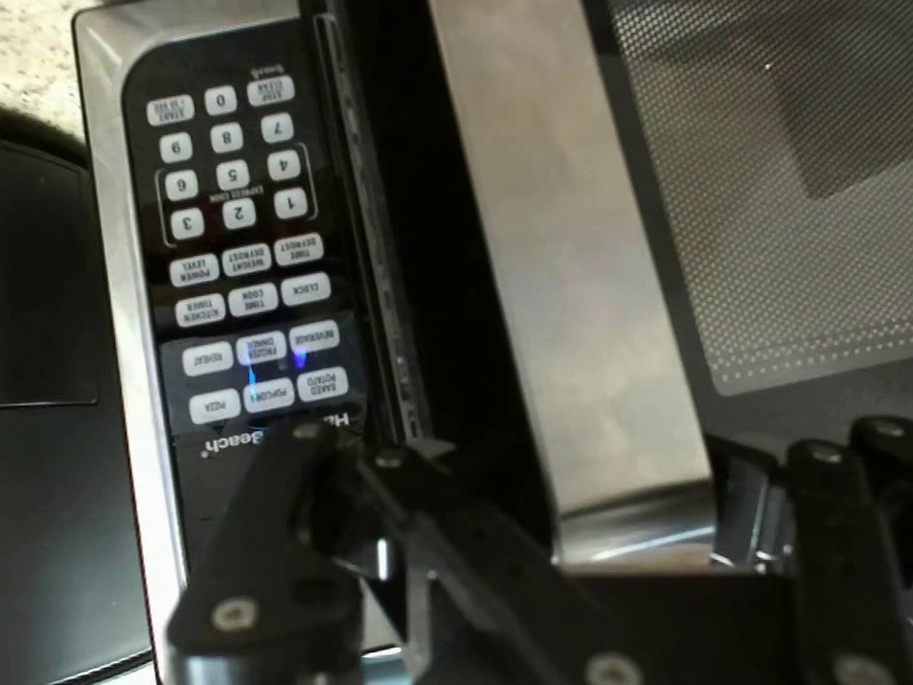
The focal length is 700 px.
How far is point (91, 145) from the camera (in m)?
0.263
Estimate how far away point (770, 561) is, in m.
0.127
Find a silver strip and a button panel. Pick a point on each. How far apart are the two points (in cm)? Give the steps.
Silver strip: pixel (573, 265), depth ≈ 14.3 cm
Button panel: pixel (238, 247), depth ≈ 25.2 cm
Offset across the image ≈ 10.2 cm
Depth offset = 25.2 - 14.3 = 10.9 cm
Distance = sqrt(offset across the image^2 + depth offset^2) = sqrt(10.2^2 + 10.9^2) = 14.9 cm
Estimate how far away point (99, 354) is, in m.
0.377
